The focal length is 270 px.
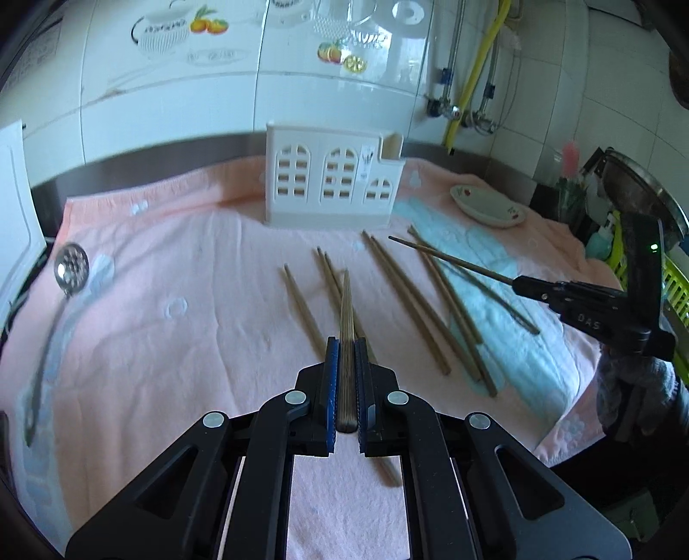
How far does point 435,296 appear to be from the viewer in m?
0.292

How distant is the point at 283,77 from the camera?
13.61 inches

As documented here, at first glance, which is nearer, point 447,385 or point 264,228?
point 447,385

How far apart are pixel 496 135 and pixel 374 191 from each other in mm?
562

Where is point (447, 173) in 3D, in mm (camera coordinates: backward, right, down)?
(-567, 237, -249)

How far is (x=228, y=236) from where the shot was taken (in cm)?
32.4

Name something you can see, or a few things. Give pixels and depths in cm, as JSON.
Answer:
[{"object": "white holder", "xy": [331, 189], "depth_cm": 34.1}, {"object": "pink towel", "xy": [180, 328], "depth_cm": 20.2}]

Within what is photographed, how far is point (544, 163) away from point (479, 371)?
0.661 metres

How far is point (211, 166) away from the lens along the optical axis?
363 mm

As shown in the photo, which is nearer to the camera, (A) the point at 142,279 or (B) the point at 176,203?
(A) the point at 142,279

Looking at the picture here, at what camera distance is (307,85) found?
1.221 ft

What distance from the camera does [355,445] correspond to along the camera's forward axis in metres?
0.155

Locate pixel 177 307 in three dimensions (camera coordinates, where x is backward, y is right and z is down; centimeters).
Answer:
(-21.9, -16.5, 2.8)

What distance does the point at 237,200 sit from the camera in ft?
1.317

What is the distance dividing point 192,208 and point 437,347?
1.280 ft

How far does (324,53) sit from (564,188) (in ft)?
2.101

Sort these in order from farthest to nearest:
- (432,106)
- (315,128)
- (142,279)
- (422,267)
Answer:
(432,106) → (422,267) → (315,128) → (142,279)

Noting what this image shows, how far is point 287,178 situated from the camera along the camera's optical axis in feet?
1.053
